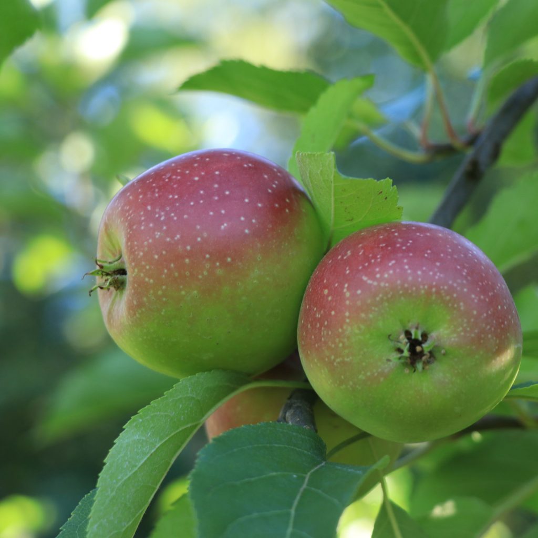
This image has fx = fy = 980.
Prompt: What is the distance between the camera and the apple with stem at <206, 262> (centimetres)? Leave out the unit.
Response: 29

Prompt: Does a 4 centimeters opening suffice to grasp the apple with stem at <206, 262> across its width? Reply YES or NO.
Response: NO.

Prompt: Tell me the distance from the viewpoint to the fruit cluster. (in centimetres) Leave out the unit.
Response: 27

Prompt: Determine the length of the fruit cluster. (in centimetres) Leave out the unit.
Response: 13

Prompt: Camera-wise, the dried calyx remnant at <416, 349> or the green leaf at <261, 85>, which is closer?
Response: dried calyx remnant

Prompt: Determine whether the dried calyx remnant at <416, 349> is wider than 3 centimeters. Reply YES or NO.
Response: NO.

